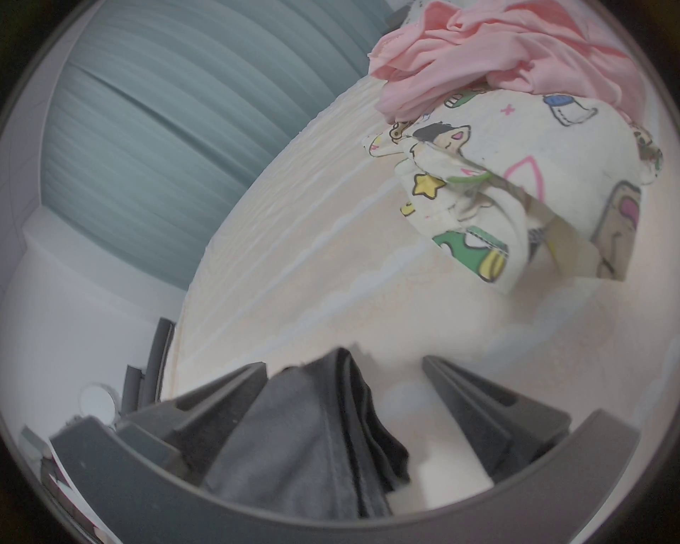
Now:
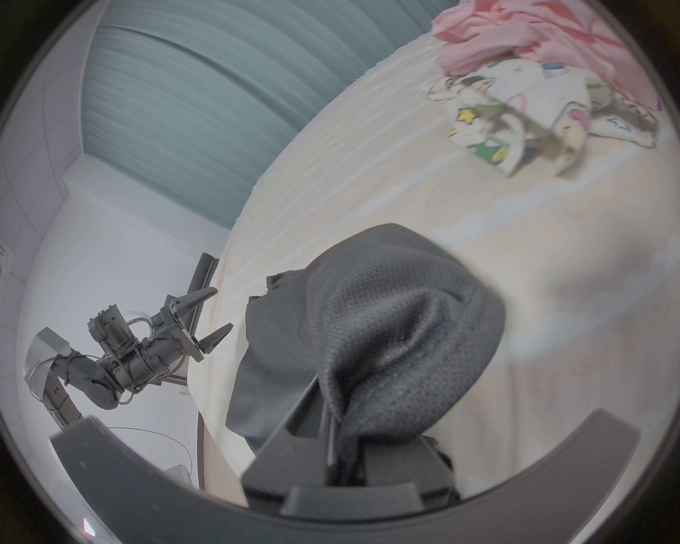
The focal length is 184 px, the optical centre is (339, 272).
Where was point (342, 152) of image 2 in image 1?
[281, 226]
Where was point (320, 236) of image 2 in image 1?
[261, 348]
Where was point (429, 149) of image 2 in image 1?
[380, 235]
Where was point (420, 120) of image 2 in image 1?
[365, 187]
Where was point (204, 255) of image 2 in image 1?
[161, 321]
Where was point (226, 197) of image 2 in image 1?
[180, 258]
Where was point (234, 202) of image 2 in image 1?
[188, 262]
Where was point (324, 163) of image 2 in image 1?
[264, 237]
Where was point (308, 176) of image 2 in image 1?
[249, 252]
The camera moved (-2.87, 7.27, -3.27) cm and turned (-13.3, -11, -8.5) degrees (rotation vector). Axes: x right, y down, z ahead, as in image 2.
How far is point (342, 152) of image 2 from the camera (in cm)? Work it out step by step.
In image 1: (281, 226)
Lens distortion: too large to triangulate
Depth by eye ≈ 30.6 cm
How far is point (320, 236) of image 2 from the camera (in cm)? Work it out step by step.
In image 1: (261, 348)
Lens distortion: too large to triangulate
Depth by eye ≈ 23.8 cm
